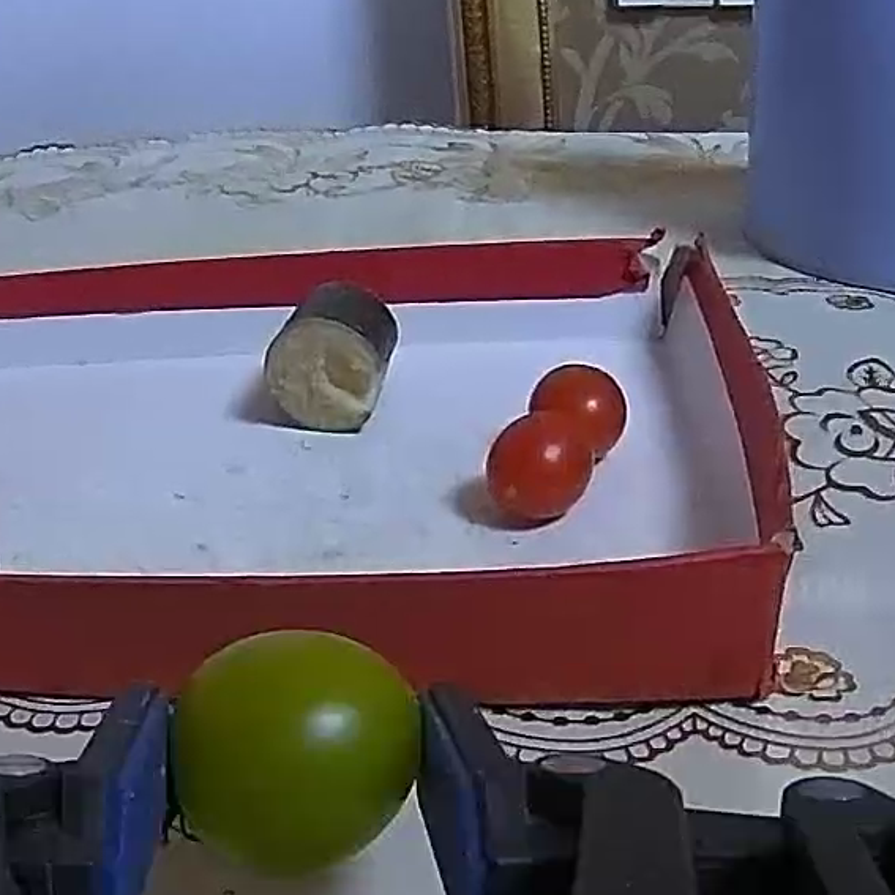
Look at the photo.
**Is the green round fruit at (291, 731) neither right of the centre nor in the exact middle of the photo?**
Yes

**For someone standing in front of the camera and facing it, is the tray at (160, 518) to their left or right?**
Right

**The tray at (160, 518) sits toward which compass direction, east or west, if this photo was taken with the camera level and looking south?**
East

**The gripper is over the cherry tomato at (545, 453) and must go to the green round fruit at (291, 731). Which way across the image should it move, left or right?**
Left

**Scanning the photo bottom row first and moving up, which gets encountered earlier, the green round fruit at (291, 731) or the cherry tomato at (545, 453)?**
The green round fruit

**First claim: the green round fruit at (291, 731) is not nearer the camera than the cherry tomato at (545, 453). Second claim: the cherry tomato at (545, 453) is not nearer the camera than the green round fruit at (291, 731). Which is accurate, the second claim or the first claim?**
The second claim

